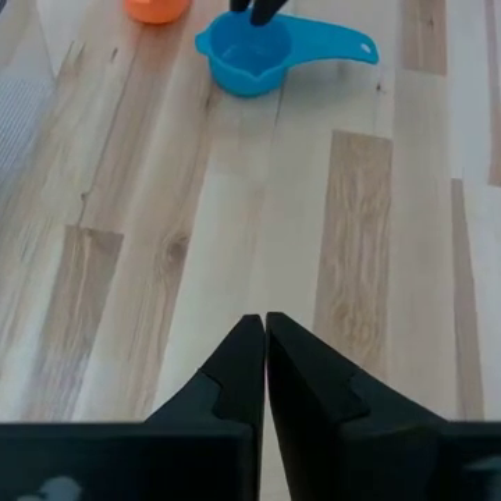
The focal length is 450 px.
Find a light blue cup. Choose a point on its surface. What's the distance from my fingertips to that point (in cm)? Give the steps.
Where the fingertips would meet: at (263, 333), depth ≈ 11.0 cm
Light blue cup: at (252, 53), depth ≈ 33.2 cm
Ahead = object depth - fingertip depth = 33.2 - 11.0 = 22.2 cm
Right of the fingertips ≈ 1.3 cm
Down from the fingertips ≈ -16.8 cm
Distance = √(ahead² + right² + down²) = √(22.2² + 1.3² + (-16.8)²) = 27.9 cm
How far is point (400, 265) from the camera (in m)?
0.30
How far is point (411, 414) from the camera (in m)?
0.06
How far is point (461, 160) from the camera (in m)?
0.34
